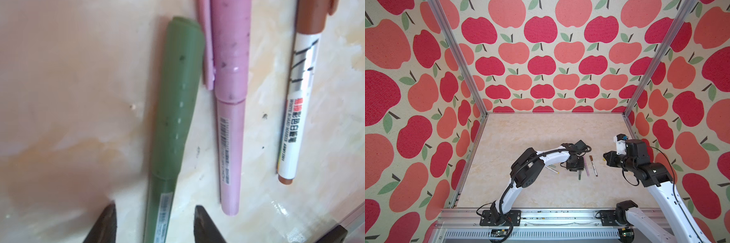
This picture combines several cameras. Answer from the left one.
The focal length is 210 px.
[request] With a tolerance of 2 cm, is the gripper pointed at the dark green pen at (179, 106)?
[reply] no
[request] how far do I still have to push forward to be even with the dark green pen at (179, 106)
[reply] 0.2 in
